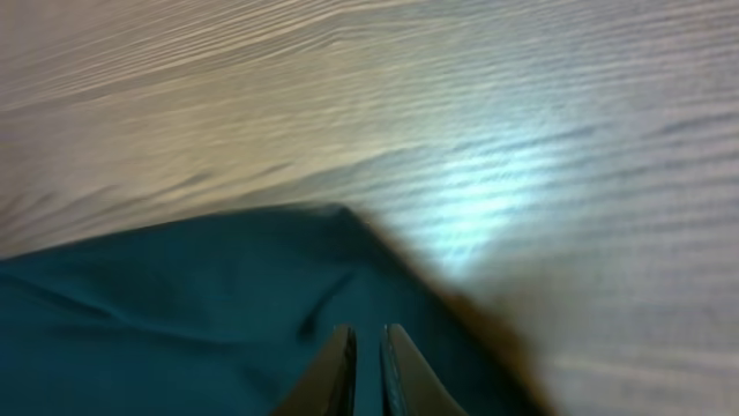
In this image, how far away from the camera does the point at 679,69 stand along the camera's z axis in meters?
0.19

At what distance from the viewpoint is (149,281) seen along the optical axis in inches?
11.72

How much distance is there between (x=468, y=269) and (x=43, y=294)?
376 mm

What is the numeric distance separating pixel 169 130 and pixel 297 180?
131mm

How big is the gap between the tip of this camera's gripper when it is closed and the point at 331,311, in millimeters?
156

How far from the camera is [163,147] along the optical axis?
309mm

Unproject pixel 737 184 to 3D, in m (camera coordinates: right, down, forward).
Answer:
(0.181, -0.011, 0.181)

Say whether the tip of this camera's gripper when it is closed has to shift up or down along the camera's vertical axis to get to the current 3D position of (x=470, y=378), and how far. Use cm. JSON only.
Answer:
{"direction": "down", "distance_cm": 6.3}

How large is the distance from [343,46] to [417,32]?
0.170ft

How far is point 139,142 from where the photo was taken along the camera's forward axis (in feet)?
1.05

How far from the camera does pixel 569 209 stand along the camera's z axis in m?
0.20

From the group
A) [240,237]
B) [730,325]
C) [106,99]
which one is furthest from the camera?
[106,99]

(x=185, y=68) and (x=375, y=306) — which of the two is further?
(x=185, y=68)

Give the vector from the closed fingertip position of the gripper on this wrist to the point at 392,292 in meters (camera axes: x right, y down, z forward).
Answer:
(0.016, 0.019, 0.138)

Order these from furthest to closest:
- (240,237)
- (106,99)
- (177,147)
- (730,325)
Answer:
(106,99)
(177,147)
(240,237)
(730,325)

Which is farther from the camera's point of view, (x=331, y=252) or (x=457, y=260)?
(x=331, y=252)

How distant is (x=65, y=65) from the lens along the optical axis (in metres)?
0.36

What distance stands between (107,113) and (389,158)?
10.63 inches

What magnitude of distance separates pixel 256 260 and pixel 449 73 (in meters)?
0.18

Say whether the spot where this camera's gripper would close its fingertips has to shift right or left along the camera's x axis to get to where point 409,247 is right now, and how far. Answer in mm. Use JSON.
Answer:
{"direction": "right", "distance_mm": 27}

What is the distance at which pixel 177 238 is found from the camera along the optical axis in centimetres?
29.4

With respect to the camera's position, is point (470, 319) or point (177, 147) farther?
point (177, 147)

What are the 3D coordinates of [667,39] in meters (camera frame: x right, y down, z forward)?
(0.159, -0.088, 0.195)

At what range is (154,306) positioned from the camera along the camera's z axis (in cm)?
29.3

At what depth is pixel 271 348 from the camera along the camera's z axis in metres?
0.26

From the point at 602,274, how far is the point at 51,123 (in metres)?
0.48

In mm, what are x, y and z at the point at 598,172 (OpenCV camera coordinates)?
(126, -18, 202)
